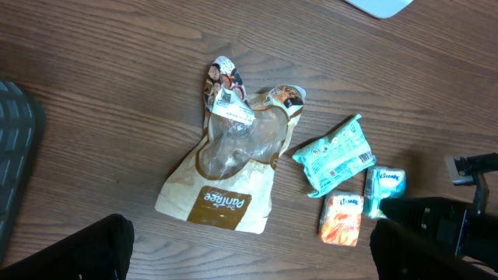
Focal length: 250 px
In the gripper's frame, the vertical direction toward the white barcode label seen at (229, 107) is down.
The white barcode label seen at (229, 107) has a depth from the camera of 11.4 inches.
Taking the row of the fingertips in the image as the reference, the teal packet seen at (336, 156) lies above it.
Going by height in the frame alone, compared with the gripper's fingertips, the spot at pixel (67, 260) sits lower.
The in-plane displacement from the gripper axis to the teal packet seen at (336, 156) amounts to 4.7 inches to the right and 4.0 inches down.
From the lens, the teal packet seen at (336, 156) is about 13.9 inches away.
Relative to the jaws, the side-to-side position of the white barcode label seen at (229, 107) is 0.9 inches to the left.
